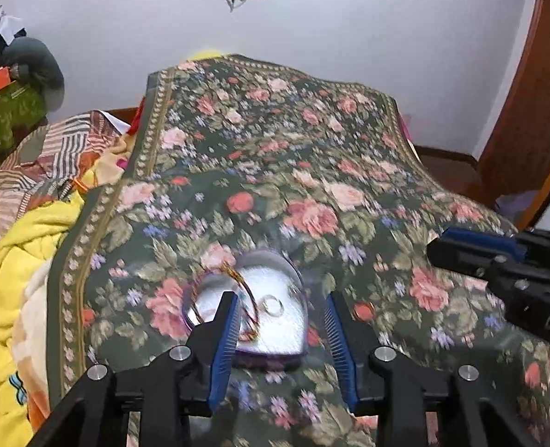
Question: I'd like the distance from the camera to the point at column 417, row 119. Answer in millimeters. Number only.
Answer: 1700

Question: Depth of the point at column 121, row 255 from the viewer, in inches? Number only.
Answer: 9.6

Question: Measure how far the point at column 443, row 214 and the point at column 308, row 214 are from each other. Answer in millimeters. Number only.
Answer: 213

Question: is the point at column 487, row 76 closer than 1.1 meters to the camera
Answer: No.

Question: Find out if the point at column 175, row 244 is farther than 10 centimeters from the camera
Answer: Yes.

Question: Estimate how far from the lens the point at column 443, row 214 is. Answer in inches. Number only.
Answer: 14.1

